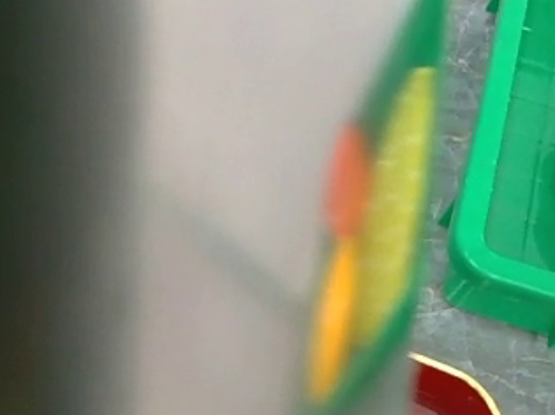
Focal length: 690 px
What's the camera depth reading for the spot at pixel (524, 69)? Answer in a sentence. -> The distance between the lens and the spot at pixel (524, 69) is 0.42m.
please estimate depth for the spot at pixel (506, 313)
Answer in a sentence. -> The camera is separated from the spot at pixel (506, 313) by 0.32m.
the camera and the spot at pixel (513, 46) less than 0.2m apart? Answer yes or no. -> No
